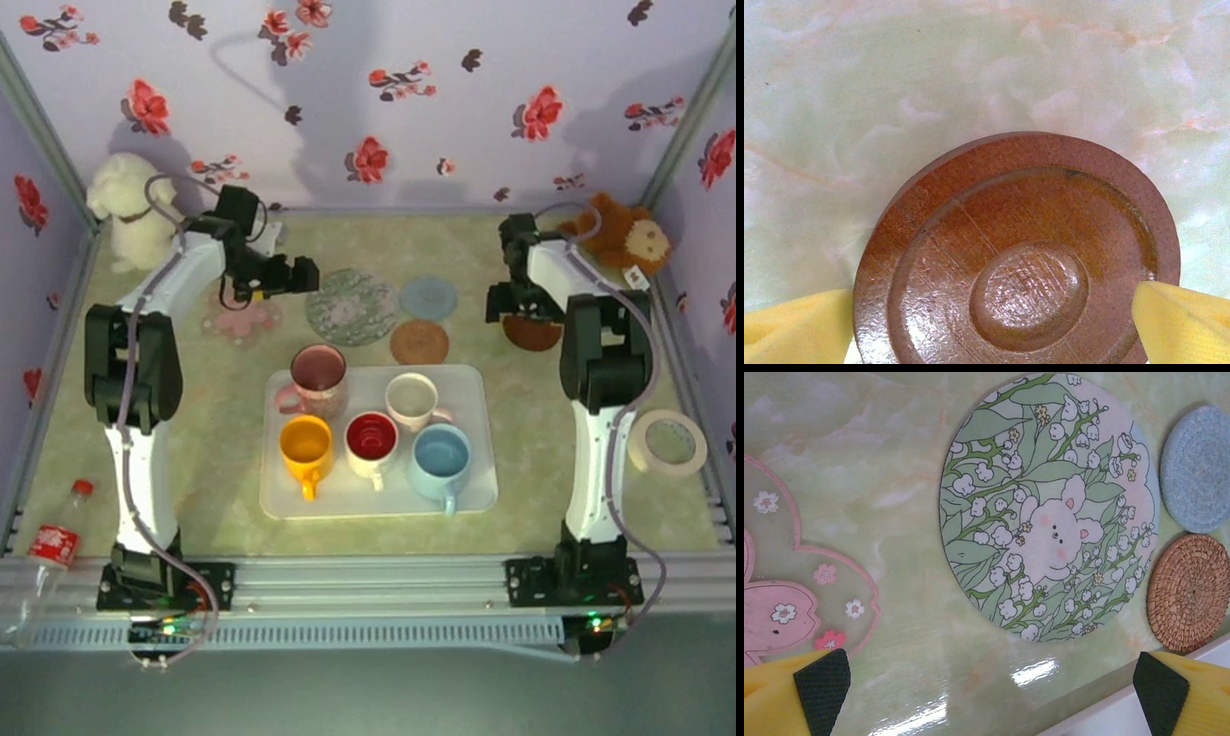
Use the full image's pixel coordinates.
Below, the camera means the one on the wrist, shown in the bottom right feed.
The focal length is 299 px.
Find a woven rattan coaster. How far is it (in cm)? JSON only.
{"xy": [1190, 592], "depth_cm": 26.2}
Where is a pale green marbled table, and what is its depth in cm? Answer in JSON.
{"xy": [896, 471], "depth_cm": 15.9}
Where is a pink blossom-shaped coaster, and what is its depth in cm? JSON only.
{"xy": [789, 606], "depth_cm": 14.5}
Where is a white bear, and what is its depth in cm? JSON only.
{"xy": [1047, 509], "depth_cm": 19.7}
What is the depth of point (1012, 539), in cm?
18.9
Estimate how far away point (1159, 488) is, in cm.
24.0
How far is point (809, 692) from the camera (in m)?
0.076
